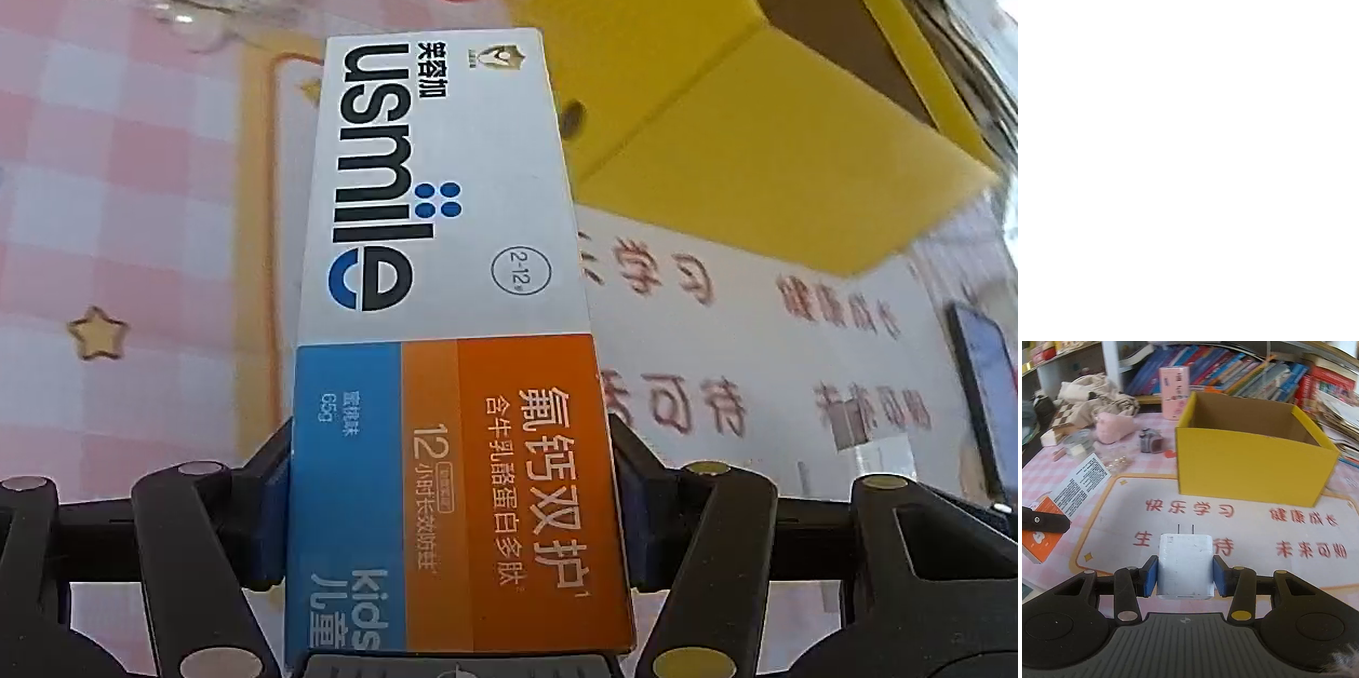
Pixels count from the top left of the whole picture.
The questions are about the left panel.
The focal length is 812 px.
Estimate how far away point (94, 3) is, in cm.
25.6
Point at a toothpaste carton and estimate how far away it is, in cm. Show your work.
Pixel: (448, 313)
Endpoints: (295, 348), (593, 341)
Apparent size = √((593 - 295)² + (348 - 341)²) = 298 px
Physical size ≈ 4.6 cm
Distance from the camera = focal length · physical size / apparent size = 812 · 4.6 / 298 = 12.5 cm
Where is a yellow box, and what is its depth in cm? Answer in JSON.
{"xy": [740, 97], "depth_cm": 29.1}
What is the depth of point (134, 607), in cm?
17.1
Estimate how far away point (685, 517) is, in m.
0.10
